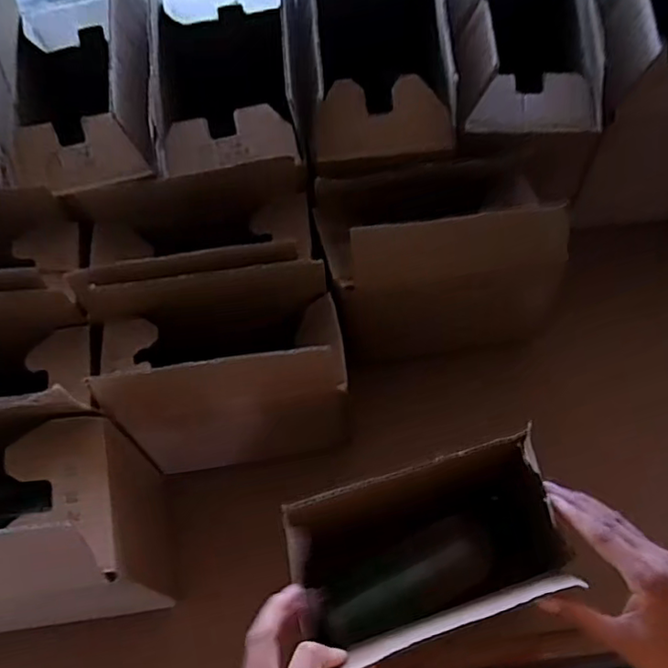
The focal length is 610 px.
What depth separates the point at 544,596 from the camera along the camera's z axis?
1.181 feet

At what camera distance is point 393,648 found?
1.156 feet

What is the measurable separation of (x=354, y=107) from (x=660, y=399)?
0.792 metres

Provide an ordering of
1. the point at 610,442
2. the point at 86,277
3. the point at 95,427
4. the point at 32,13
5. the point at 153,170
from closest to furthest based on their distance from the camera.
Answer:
the point at 95,427
the point at 86,277
the point at 153,170
the point at 32,13
the point at 610,442

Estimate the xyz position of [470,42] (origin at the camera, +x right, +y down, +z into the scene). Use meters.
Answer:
(0.122, -0.236, 0.606)

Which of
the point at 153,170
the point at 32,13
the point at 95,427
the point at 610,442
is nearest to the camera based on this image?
the point at 95,427

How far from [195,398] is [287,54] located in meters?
0.297

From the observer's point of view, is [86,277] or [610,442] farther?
[610,442]

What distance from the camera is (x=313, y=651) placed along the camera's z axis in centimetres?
33.4

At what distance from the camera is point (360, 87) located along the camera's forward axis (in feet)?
2.006

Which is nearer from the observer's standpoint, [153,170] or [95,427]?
[95,427]

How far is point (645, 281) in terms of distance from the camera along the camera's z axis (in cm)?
86.3

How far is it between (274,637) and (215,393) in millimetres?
209

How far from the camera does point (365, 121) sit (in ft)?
2.013

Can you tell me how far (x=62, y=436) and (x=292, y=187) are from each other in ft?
0.974

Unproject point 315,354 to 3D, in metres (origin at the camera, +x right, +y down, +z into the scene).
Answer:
(-0.013, 0.023, 0.480)

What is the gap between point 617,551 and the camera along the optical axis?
0.367 meters

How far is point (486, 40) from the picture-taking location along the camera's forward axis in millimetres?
583

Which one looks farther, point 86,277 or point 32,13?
point 32,13

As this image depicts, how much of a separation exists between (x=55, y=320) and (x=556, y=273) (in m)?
0.445

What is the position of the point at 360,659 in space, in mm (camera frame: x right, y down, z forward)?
(17, 210, 354)

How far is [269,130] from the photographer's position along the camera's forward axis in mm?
618

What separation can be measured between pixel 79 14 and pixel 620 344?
0.822 m
